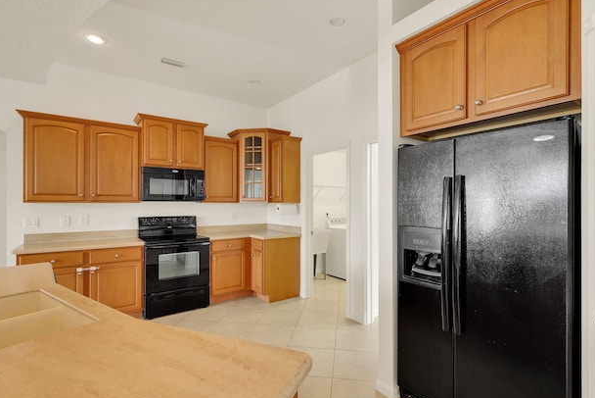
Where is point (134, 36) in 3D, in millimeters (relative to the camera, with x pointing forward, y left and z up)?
(2881, 1513, 1505)

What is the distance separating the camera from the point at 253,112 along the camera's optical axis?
16.1ft

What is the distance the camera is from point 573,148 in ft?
4.22

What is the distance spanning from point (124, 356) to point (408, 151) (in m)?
1.77

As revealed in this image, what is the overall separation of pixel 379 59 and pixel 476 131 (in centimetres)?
82

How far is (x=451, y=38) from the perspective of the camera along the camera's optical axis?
1.78m

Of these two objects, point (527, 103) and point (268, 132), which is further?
point (268, 132)

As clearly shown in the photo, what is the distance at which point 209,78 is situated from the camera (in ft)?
12.6

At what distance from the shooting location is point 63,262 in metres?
2.93

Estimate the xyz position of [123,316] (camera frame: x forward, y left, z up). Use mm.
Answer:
(1181, 670, -452)

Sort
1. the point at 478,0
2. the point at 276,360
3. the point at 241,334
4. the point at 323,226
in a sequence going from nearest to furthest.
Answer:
the point at 276,360
the point at 478,0
the point at 241,334
the point at 323,226

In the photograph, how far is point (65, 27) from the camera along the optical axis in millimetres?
1553

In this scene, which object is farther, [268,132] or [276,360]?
[268,132]

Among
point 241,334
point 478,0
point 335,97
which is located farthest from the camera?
point 335,97

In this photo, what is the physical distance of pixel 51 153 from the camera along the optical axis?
314 cm

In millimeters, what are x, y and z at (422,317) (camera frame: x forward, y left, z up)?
(1838, -764, -721)

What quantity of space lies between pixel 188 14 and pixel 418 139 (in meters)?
2.10

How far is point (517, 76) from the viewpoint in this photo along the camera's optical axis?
150 cm

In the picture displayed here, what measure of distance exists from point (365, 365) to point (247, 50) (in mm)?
3146

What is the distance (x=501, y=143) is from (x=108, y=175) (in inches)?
145

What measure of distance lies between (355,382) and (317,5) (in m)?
2.90

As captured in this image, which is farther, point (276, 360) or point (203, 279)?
point (203, 279)

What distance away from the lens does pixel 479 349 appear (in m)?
1.57
